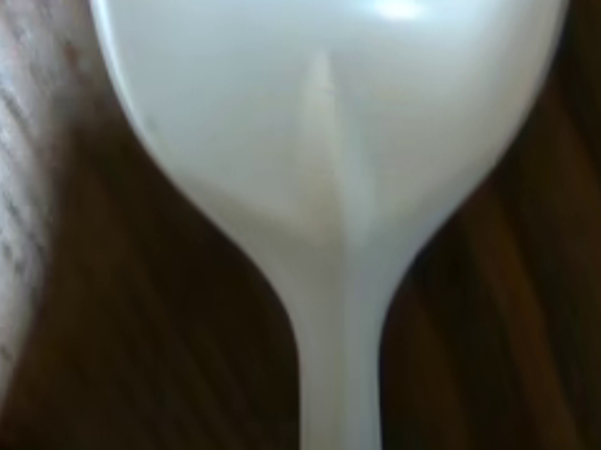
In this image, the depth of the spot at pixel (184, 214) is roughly 8 centimeters.
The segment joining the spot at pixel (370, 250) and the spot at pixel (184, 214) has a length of 2 centimeters.
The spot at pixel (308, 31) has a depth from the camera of 7 centimeters.
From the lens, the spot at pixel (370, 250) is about 8 centimeters away.
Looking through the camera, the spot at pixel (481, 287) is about 9 centimeters away.
